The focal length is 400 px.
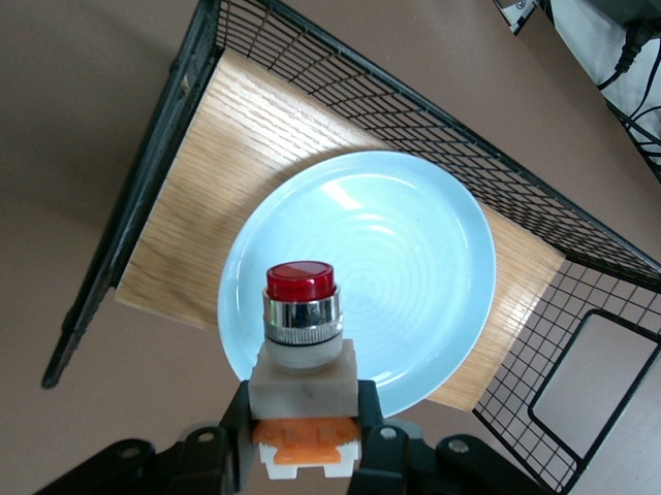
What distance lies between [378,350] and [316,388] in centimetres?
16.4

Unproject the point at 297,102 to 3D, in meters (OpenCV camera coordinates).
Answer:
(-0.020, -0.085, 0.227)

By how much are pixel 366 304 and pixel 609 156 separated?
1.415 feet

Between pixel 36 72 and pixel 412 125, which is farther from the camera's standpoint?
pixel 36 72

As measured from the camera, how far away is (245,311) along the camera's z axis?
0.24 metres

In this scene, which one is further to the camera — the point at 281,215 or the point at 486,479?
the point at 281,215

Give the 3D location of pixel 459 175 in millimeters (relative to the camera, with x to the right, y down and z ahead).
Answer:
(76, -46, 242)

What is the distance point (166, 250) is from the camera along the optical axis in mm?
228

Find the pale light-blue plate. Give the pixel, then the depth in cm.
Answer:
(363, 274), 26.6 cm

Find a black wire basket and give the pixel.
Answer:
(156, 156)

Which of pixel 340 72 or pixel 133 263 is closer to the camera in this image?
pixel 340 72

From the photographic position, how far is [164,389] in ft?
1.39

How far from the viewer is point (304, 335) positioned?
0.13 meters

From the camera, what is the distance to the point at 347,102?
21.2cm

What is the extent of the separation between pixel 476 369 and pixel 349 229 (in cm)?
17.3

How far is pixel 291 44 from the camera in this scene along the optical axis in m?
0.16

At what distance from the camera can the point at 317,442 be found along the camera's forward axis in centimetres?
13.5

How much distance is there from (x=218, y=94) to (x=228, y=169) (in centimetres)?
4.0

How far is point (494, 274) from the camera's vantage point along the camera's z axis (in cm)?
27.4

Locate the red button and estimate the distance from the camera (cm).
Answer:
[302,340], 12.8 cm
